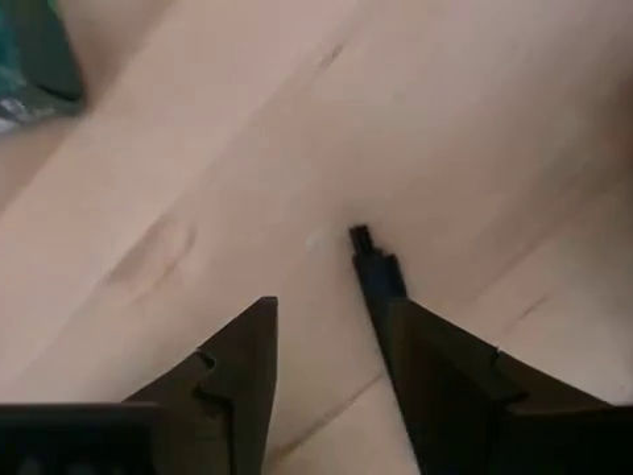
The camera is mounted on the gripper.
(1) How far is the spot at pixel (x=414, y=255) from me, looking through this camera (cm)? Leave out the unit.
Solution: 14.1
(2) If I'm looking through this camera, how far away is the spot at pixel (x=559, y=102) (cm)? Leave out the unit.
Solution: 13.0
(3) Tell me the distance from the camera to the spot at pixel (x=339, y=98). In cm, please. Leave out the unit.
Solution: 13.4
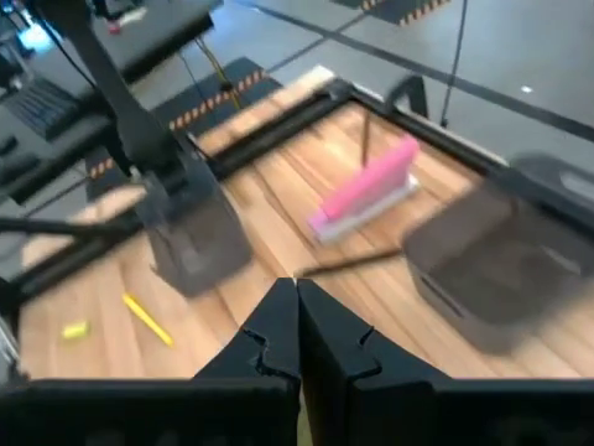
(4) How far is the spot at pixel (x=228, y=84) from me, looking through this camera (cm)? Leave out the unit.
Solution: 152.2
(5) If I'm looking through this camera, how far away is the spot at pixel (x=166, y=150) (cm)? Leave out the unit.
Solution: 65.7
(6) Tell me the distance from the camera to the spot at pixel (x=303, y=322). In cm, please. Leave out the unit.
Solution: 8.3
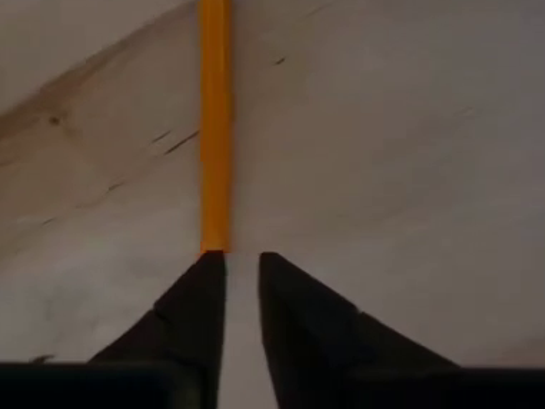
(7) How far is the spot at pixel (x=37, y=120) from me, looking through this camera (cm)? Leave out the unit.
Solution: 12.4
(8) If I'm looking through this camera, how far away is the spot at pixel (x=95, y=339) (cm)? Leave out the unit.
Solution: 14.7
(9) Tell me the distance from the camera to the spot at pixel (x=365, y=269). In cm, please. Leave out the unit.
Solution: 14.0
